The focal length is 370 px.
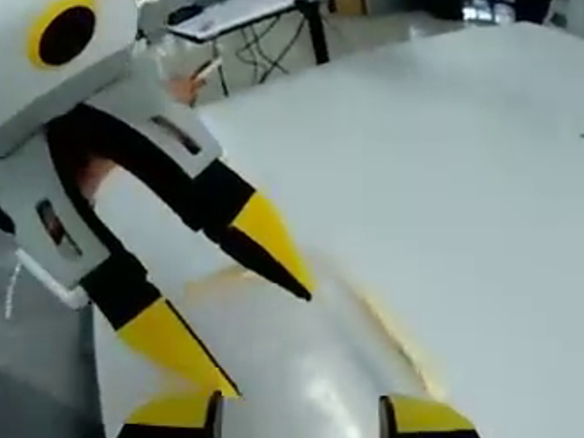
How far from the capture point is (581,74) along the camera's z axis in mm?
524

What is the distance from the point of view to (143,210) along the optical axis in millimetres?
431

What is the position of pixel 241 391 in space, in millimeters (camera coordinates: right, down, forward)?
(-34, 115, 228)

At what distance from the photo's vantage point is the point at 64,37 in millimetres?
94

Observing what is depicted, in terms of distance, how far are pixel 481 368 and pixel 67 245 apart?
235 mm

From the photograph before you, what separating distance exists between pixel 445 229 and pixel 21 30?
316mm

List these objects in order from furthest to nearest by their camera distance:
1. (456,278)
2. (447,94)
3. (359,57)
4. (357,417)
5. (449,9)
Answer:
(449,9)
(359,57)
(447,94)
(456,278)
(357,417)

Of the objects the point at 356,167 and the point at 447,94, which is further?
the point at 447,94

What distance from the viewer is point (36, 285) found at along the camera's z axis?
30.9cm

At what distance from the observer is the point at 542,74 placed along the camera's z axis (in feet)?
1.75

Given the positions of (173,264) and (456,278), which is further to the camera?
(173,264)

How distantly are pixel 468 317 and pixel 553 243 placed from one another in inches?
4.45

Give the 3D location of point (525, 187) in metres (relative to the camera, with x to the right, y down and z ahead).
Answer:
(0.233, -0.034, 0.320)

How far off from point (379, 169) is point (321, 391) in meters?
0.25

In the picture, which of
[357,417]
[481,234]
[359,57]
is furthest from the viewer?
[359,57]

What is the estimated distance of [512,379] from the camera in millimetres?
189

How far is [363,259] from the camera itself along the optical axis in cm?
29.7

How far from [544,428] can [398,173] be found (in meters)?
0.28

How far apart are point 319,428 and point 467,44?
82.7 centimetres

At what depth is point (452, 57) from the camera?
2.148 feet

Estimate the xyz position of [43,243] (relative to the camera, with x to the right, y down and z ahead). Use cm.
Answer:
(-8.9, 0.8, 11.1)

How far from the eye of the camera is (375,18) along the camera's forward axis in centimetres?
444.9

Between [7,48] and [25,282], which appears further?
[25,282]
